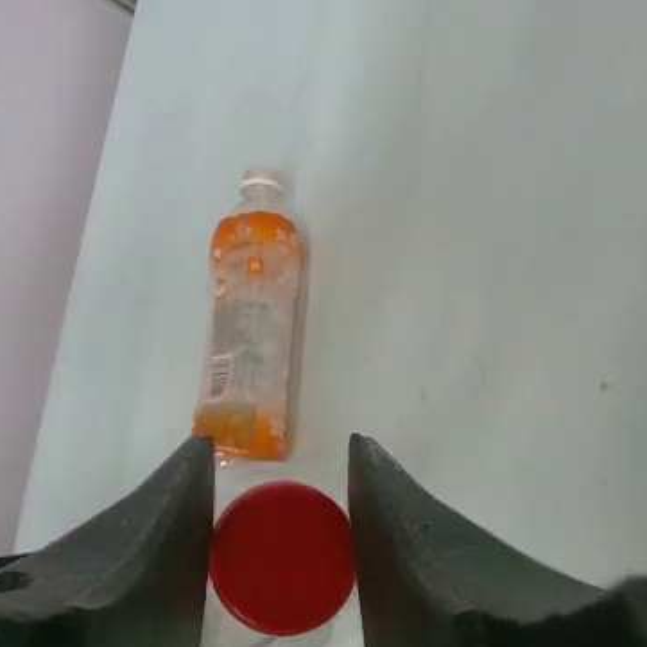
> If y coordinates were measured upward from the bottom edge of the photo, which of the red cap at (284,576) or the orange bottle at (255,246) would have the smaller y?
The red cap.
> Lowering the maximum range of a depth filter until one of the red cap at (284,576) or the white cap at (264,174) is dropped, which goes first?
The white cap.
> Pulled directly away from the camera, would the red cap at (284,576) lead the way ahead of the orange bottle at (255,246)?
No.
